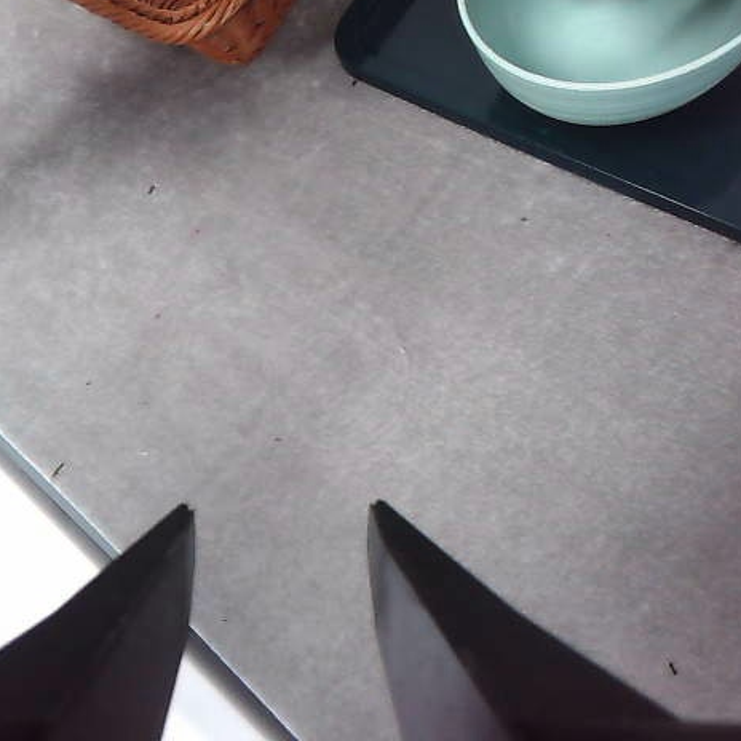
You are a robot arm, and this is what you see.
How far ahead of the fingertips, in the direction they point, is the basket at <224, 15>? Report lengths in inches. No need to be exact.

About 10 inches.

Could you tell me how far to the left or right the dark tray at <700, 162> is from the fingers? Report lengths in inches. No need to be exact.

7 inches to the right, more or less.

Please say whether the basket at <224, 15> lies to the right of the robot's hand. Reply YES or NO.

NO

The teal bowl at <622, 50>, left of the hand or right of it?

Right, that's it.

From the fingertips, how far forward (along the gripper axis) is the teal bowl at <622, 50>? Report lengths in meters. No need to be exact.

About 0.24 meters, forward only.

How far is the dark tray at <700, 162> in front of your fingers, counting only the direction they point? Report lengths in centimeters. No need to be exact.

Around 19 centimeters forward.

